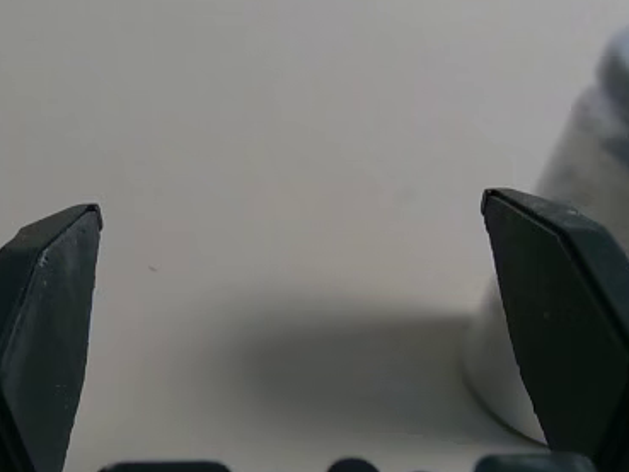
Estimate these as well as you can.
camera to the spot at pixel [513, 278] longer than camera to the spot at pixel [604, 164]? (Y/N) N
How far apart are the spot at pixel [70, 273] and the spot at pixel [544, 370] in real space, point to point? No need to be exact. 8 cm
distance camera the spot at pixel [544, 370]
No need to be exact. 11 cm
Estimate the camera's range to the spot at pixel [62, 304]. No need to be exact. 10 cm
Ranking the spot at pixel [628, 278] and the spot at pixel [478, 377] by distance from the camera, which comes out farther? the spot at pixel [478, 377]
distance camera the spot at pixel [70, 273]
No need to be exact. 11 cm
